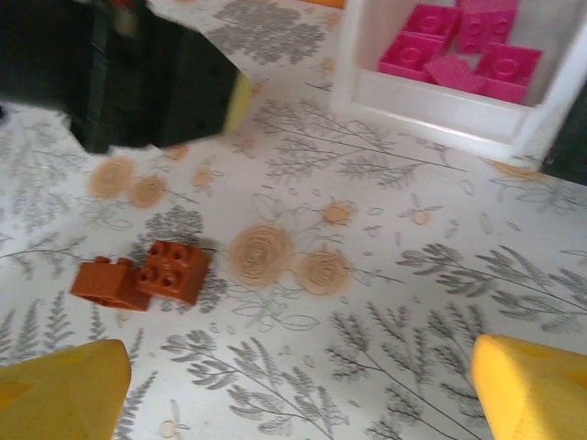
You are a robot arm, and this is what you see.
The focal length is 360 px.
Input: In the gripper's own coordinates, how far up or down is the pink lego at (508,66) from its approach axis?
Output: up: 6.5 centimetres
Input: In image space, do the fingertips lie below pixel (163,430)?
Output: no
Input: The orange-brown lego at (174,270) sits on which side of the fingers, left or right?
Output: left
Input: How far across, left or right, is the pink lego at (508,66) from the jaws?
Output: right: 12.8 centimetres
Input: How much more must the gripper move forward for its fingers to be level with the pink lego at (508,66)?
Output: 16.2 centimetres
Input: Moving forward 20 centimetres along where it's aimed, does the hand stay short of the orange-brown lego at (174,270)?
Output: no
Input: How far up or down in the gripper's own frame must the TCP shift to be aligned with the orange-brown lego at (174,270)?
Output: down: 4.2 centimetres
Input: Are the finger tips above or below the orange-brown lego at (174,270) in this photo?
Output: below
